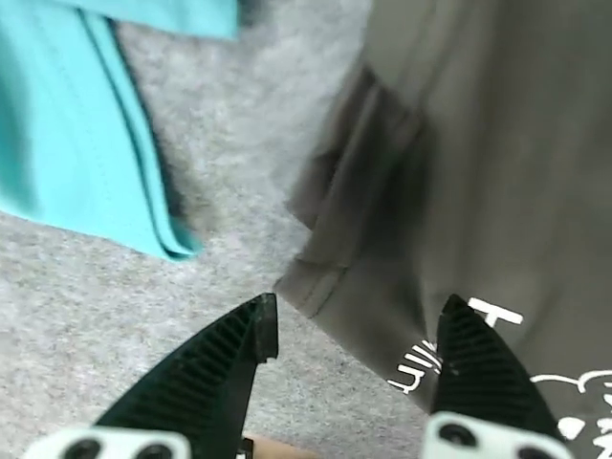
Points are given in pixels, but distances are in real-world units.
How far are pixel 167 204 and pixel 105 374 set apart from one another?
105mm

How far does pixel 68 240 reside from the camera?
146 millimetres

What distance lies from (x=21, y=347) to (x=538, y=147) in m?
0.21

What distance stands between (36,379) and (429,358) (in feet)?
0.58

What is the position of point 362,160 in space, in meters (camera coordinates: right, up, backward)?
(0.019, 0.019, -0.125)

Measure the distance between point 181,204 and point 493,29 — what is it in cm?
9.7

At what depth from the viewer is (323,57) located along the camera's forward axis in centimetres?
10.7

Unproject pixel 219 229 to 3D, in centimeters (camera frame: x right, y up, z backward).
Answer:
(-2.5, -0.1, -14.2)

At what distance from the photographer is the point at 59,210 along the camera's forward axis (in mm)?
130

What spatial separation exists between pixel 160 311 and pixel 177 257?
4.4 centimetres

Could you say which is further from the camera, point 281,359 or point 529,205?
point 281,359

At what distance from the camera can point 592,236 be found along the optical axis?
0.14 metres

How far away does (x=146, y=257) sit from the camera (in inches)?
5.92

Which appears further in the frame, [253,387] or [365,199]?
[253,387]

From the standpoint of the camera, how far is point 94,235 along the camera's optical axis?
0.475 feet

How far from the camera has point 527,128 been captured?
0.389ft

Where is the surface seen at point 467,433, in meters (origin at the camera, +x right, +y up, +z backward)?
(0.029, -0.035, -0.074)

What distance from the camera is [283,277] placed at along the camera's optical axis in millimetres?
156

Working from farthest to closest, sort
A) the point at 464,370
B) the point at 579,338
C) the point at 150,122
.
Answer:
the point at 579,338
the point at 150,122
the point at 464,370

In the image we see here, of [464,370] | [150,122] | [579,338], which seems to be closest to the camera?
[464,370]

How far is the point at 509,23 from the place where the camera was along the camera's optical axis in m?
0.10

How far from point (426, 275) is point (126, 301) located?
112 millimetres

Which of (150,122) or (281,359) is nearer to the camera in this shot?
(150,122)
